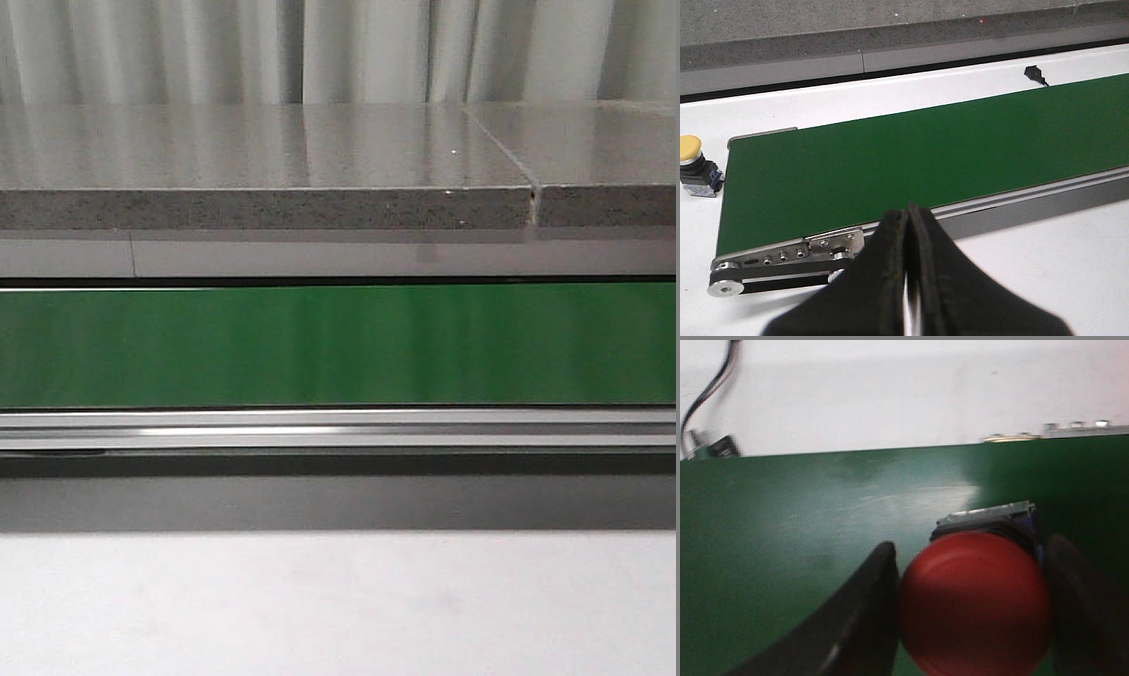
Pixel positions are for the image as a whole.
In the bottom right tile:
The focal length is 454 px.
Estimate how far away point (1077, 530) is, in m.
0.242
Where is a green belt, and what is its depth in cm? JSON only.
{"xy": [813, 516], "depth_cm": 25.5}
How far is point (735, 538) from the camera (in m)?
0.257
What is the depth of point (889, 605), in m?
0.095
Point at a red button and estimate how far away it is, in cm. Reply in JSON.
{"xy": [975, 605], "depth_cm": 9.7}
